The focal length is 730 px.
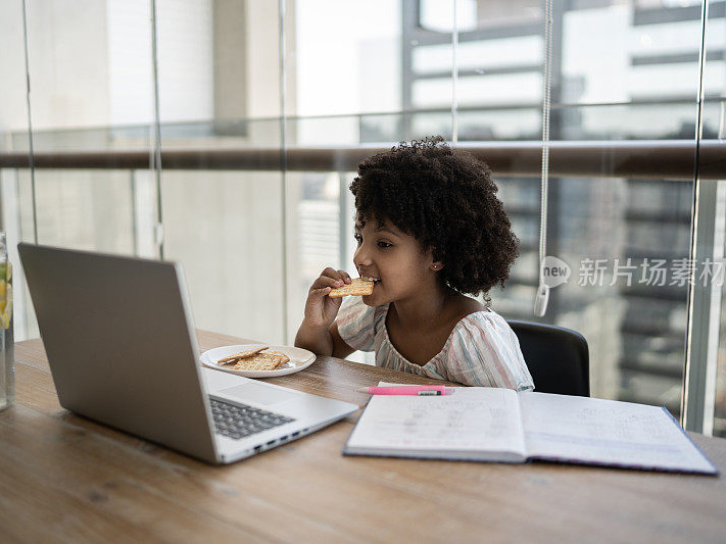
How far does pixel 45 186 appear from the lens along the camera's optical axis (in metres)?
3.59

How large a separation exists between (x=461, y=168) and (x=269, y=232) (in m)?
1.85

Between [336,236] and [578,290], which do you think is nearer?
[578,290]

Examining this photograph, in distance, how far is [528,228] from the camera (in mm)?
2363

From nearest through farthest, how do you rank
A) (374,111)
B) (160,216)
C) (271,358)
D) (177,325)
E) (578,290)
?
(177,325) → (271,358) → (578,290) → (374,111) → (160,216)

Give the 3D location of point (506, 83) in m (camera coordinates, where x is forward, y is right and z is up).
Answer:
(2.54, 0.50, 0.66)

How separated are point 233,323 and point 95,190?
947 millimetres

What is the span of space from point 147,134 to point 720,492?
3.10 metres

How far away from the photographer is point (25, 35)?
3420mm

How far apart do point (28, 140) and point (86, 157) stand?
28 cm

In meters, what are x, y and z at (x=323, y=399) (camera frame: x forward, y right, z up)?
(1.15, -0.06, -0.20)

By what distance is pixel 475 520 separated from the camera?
76 centimetres

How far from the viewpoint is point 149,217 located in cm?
351

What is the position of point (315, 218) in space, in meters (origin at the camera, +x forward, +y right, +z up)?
(3.09, -0.20, 0.23)

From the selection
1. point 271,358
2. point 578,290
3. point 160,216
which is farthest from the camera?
point 160,216

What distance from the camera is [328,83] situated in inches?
121

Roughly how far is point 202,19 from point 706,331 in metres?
2.55

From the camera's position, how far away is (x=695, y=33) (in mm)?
2076

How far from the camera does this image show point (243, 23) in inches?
132

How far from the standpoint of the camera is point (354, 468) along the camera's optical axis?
35.4 inches

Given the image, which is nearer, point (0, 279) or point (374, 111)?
point (0, 279)

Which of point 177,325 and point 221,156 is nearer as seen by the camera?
point 177,325

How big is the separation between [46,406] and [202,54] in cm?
259
